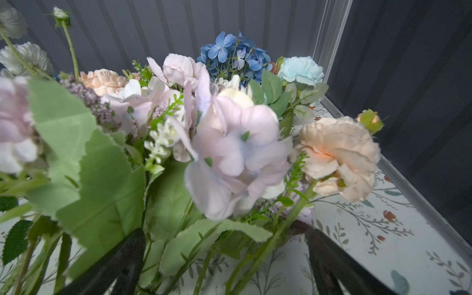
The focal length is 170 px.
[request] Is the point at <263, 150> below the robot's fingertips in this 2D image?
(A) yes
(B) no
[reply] B
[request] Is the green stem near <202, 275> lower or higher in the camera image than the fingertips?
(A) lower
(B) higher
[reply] A
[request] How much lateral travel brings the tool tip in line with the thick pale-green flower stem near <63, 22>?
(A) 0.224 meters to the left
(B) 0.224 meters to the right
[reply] A
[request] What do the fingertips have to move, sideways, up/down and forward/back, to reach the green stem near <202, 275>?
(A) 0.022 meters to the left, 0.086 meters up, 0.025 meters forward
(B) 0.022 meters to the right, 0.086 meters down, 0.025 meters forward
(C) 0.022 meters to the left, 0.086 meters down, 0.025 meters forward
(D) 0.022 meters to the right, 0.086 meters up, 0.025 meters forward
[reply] C
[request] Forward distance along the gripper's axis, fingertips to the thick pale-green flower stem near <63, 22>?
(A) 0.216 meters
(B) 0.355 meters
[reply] A
